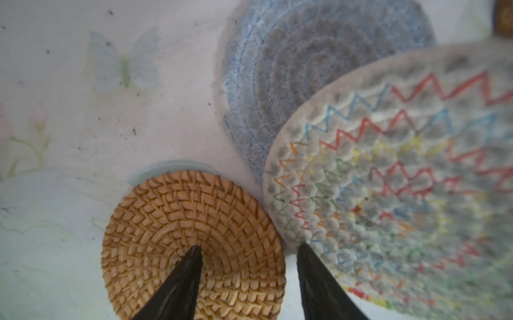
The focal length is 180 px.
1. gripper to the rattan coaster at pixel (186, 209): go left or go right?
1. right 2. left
2. left
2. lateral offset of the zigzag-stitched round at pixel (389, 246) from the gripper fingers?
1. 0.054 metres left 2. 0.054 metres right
2. 0.054 metres right
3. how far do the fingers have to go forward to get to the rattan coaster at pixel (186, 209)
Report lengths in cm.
1.4 centimetres.
